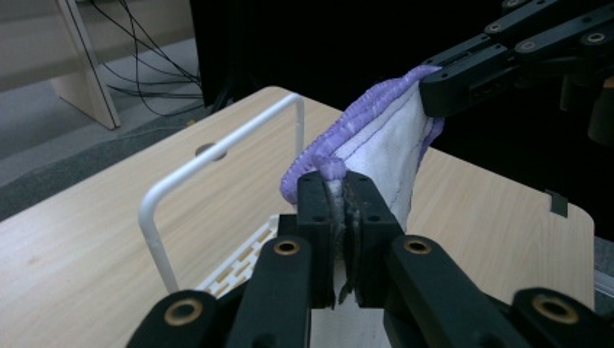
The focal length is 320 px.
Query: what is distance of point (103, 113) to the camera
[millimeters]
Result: 1554
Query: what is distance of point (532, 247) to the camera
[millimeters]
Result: 395
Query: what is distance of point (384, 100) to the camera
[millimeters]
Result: 127
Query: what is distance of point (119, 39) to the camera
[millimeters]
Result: 1445
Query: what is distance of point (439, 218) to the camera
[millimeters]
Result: 423
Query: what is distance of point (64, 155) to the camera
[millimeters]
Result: 1409
